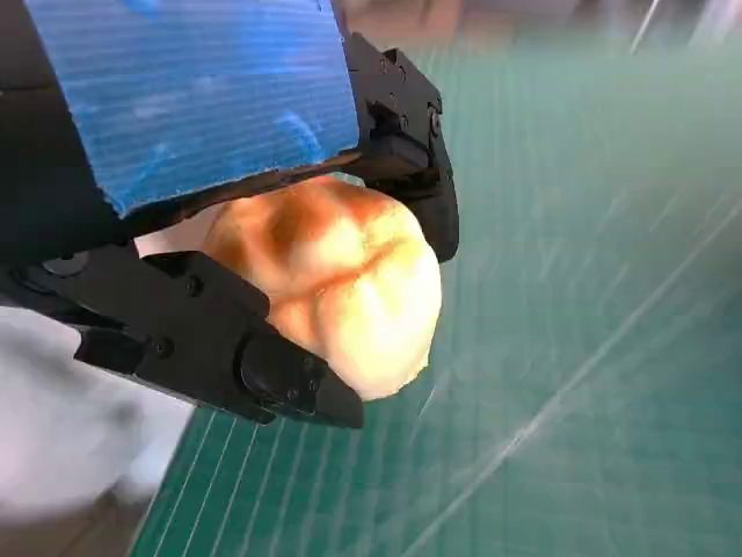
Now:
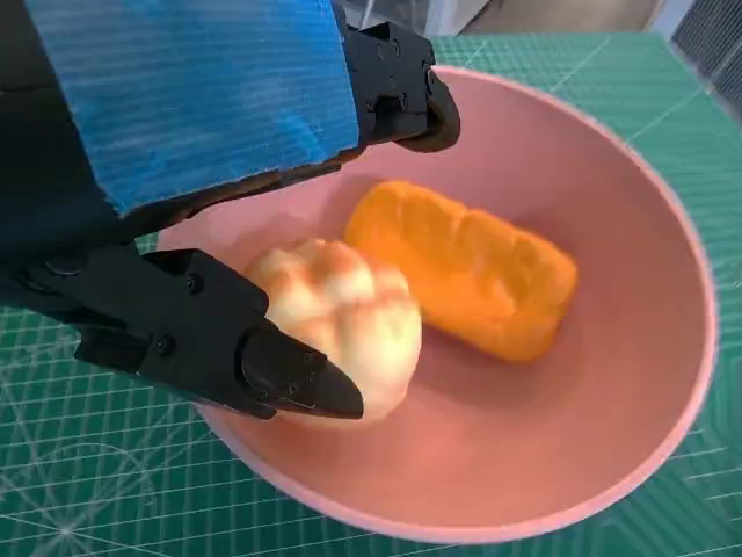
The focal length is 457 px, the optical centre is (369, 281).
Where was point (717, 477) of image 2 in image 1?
out of view
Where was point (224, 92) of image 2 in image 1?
on the gripper
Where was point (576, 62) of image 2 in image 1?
out of view
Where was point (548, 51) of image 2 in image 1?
out of view
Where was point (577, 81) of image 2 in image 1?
out of view
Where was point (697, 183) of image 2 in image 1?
out of view
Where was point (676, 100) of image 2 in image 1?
out of view
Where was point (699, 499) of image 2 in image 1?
out of view
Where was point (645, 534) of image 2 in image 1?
out of view
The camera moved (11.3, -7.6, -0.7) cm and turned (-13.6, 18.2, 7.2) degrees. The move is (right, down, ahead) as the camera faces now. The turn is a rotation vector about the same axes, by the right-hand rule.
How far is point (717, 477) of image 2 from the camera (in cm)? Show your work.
Same point in image 1: out of view, so can't triangulate
Depth by eye ≈ 21.9 cm
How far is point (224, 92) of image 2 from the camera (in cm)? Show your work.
Same point in image 1: it moves with the camera, so can't triangulate
Depth by eye ≈ 6.1 cm
